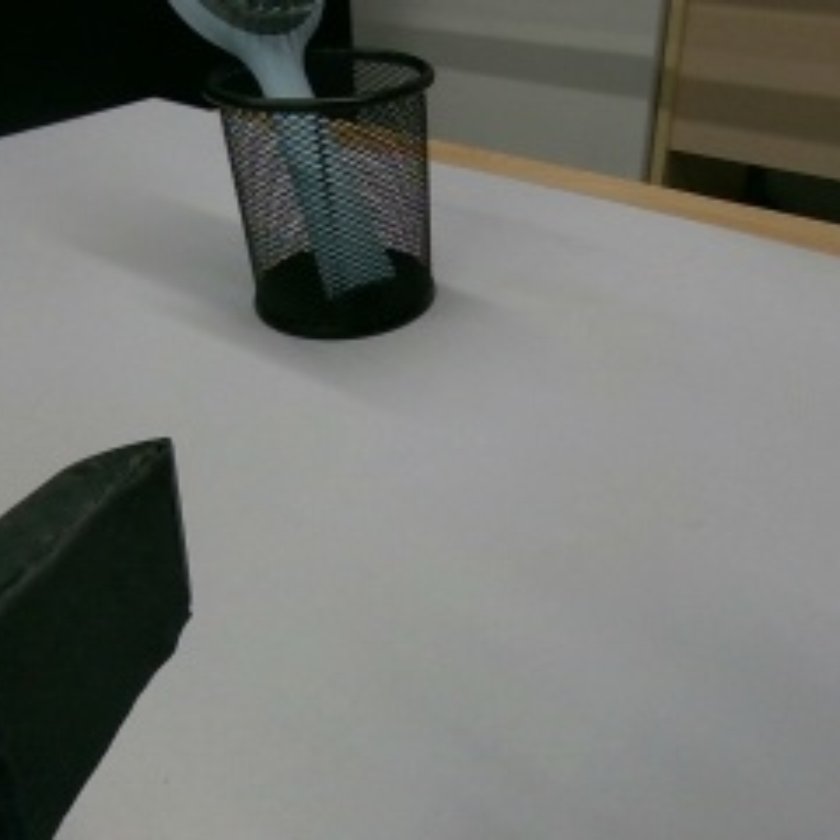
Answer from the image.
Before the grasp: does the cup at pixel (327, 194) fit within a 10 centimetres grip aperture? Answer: yes
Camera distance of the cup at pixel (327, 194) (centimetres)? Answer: 28.6 centimetres
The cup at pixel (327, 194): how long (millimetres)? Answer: 125 millimetres
